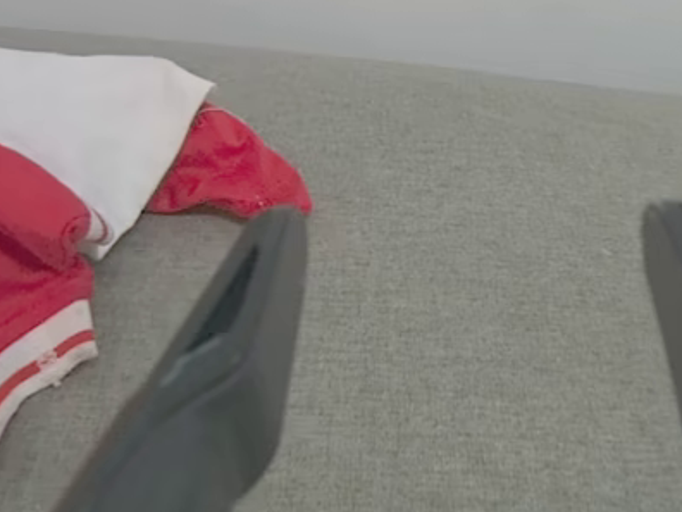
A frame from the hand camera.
Q1. How far away from the viewer does the spot at 486,335 sit? (Unit: mm) Use a full sentence.
A1. The spot at 486,335 lies at roughly 297 mm from the camera.

Q2. Could you tell me how far apart the spot at 197,435 and the spot at 40,280 really are? (Unit: mm) Use a full sentence.
A2. The vector from the spot at 197,435 to the spot at 40,280 has a length of 218 mm.

Q3. Can you estimate how far the spot at 331,193 is from the spot at 429,187? (Unit: mm) Use a full sentence.
A3. In the real scene, the spot at 429,187 and the spot at 331,193 are separated by 42 mm, point to point.

Q4. Need depth of the spot at 331,193 from the camera. (Unit: mm) Use a full sentence.
A4. The camera sees the spot at 331,193 at a depth of 359 mm.

Q5. What's the spatial distance between the spot at 324,468 and the spot at 486,335? (Unit: mm) Use a full sentence.
A5. The distance of the spot at 324,468 from the spot at 486,335 is about 73 mm.

Q6. Checking: how far is the spot at 429,187 from my camera right now? (Unit: mm) Tell me briefly.
A6. The depth of the spot at 429,187 is 366 mm.

Q7. How far back from the lens is the spot at 324,468? (Unit: mm) Use a full sentence.
A7. The distance from the camera to the spot at 324,468 is 259 mm.

